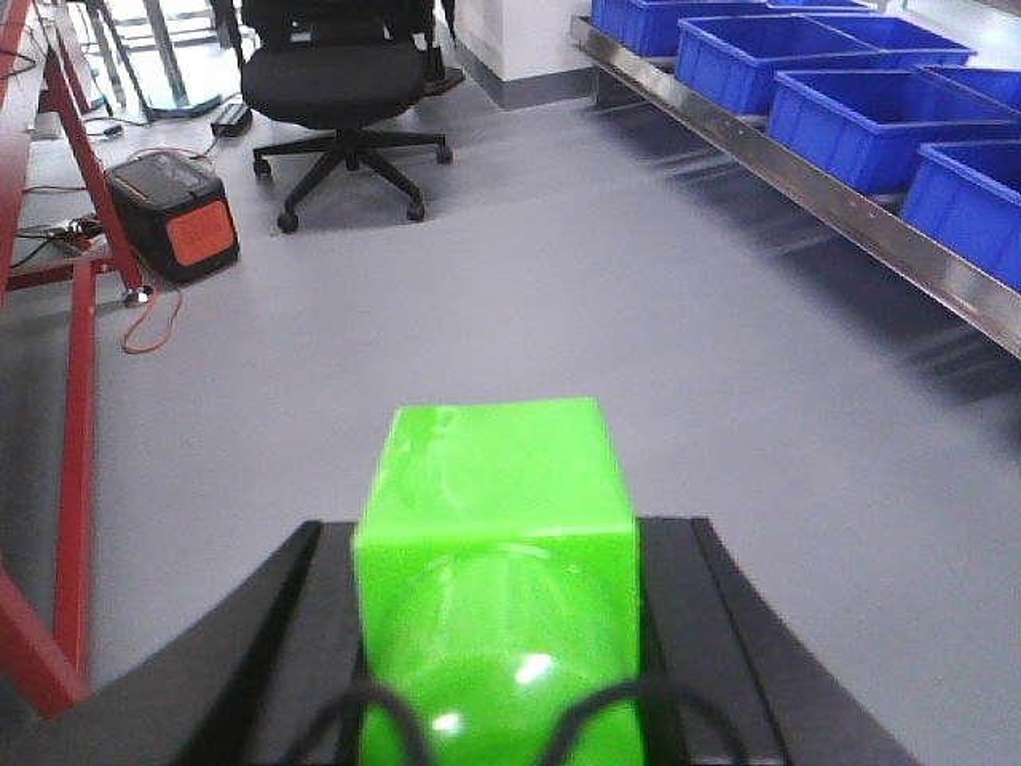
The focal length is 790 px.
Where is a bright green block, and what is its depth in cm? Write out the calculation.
Pixel: (498, 533)
Edges: (359, 592), (637, 578)
Span in pixels = √((637 - 359)² + (592 - 578)²) = 278 px
Actual span ≈ 3.3 cm
Depth = focal length · actual span / span in pixels = 790 · 3.3 / 278 = 9.4 cm
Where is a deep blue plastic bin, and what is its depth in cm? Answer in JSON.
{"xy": [962, 200], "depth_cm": 144.9}
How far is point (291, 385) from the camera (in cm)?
177.3
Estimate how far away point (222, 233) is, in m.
2.07
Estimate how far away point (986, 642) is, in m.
1.30
